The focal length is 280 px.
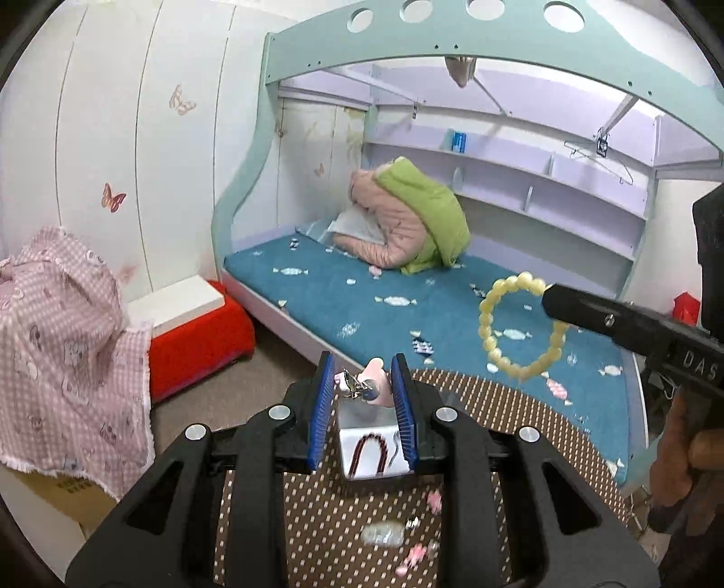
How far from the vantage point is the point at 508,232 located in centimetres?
148.1

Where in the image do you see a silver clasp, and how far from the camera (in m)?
[368,389], 0.122 m

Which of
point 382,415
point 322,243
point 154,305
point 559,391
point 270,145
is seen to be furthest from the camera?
point 322,243

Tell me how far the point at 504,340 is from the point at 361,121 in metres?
1.684

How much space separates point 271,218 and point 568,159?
174.2 centimetres

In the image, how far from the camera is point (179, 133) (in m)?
0.885

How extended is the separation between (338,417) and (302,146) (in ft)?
5.167

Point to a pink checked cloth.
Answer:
(64,344)

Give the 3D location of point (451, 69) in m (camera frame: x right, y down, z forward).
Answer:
(0.285, -0.709, 0.641)

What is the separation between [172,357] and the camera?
0.920 metres

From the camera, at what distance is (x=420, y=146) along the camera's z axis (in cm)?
153.8

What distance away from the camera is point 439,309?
43.89 inches

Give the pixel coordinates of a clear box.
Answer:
(367, 448)

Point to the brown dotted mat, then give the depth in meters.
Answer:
[498,407], 0.359 meters

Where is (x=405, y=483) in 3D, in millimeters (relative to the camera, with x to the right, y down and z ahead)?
(44, 197, 233)

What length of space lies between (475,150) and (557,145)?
1.696ft

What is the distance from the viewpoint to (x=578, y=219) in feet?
3.746

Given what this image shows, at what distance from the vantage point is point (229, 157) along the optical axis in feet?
3.767

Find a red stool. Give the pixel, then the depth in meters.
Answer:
(199,344), 1.026 meters

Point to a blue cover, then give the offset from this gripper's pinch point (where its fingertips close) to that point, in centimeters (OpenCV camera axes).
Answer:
(362,290), offset (0.2, -4.0, 106.9)

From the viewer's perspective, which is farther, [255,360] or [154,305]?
[255,360]

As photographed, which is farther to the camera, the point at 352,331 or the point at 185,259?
the point at 185,259

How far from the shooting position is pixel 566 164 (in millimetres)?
1106
